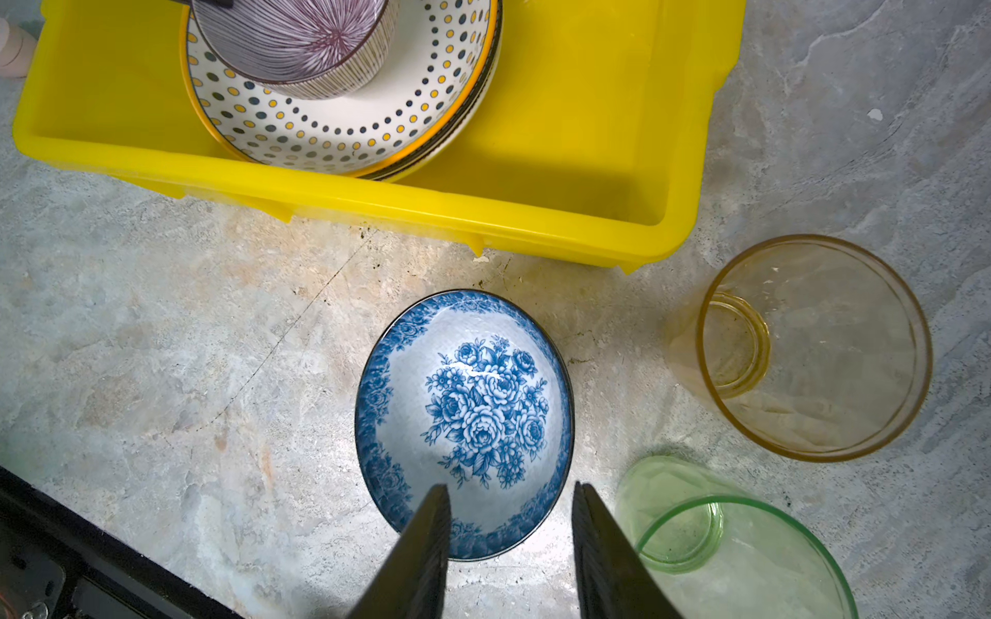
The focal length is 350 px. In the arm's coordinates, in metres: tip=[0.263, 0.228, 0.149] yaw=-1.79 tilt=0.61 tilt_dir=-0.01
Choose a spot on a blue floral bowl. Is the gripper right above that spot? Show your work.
Blue floral bowl: pixel (466, 408)
Going straight down, the gripper lands at: (532, 425)
Gap right in the image ≈ -0.042 m
Gap up in the image ≈ 0.007 m
Image right, in the arm's axes = (cos(yaw), sin(yaw)) = (cos(-1.79), sin(-1.79)) = (-0.217, -0.976)
Image up, in the arm's axes = (-sin(yaw), cos(yaw)) = (0.976, -0.217)
Move = gap right · image right + gap up · image up = -0.042 · (-0.217, -0.976) + 0.007 · (0.976, -0.217) = (0.016, 0.039) m
Goal = tip + move = (0.263, 0.228) + (0.016, 0.039) = (0.279, 0.267) m
Length of the move = √(0.016² + 0.039²) = 0.042 m
Lined up (within 0.02 m)? 0.042 ≥ 0.02, so no
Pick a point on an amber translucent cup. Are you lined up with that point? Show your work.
Amber translucent cup: pixel (814, 348)
Going straight down, the gripper lands at: (532, 425)
Gap right in the image ≈ 0.170 m
Gap up in the image ≈ 0.039 m
Image right, in the arm's axes = (cos(yaw), sin(yaw)) = (cos(-1.79), sin(-1.79)) = (-0.217, -0.976)
Image up, in the arm's axes = (-sin(yaw), cos(yaw)) = (0.976, -0.217)
Move = gap right · image right + gap up · image up = 0.170 · (-0.217, -0.976) + 0.039 · (0.976, -0.217) = (0.001, -0.174) m
Goal = tip + move = (0.263, 0.228) + (0.001, -0.174) = (0.264, 0.054) m
Length of the move = √(0.001² + (-0.174)²) = 0.174 m
Lined up (within 0.02 m)? 0.174 ≥ 0.02, so no
